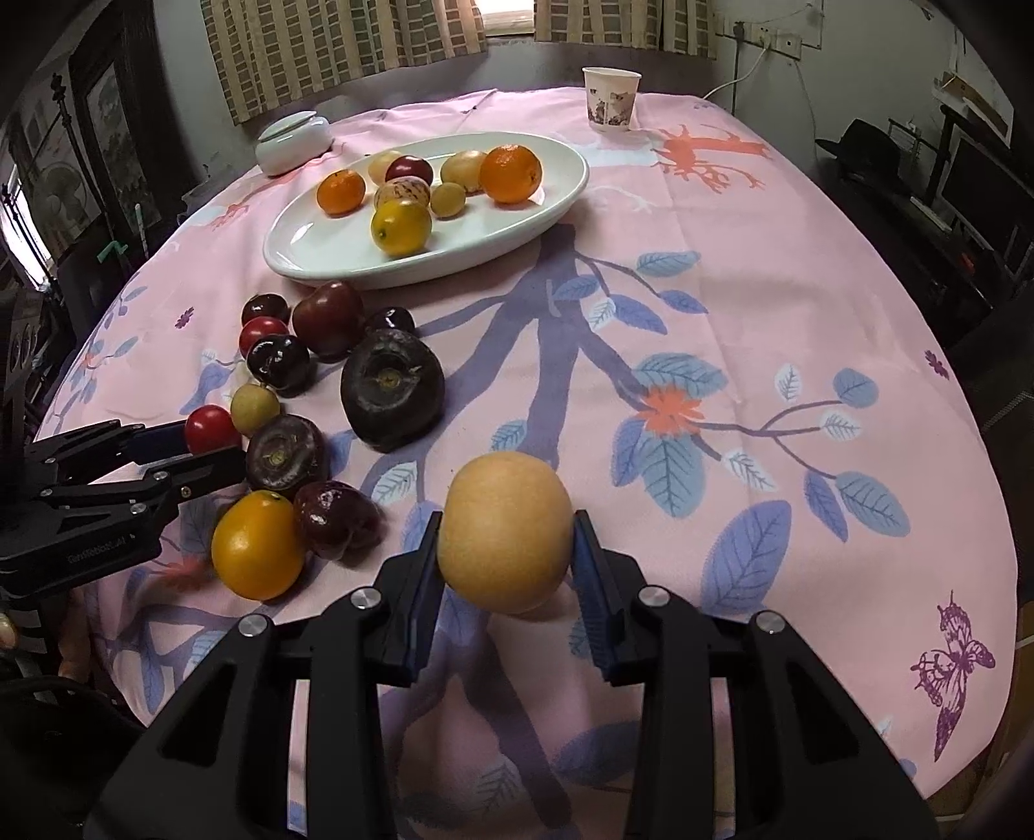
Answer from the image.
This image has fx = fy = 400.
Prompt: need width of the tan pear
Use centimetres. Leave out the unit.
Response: 3.4

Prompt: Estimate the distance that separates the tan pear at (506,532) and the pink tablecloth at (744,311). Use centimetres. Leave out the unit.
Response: 17.9

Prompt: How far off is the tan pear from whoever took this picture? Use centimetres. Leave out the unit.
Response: 9.2

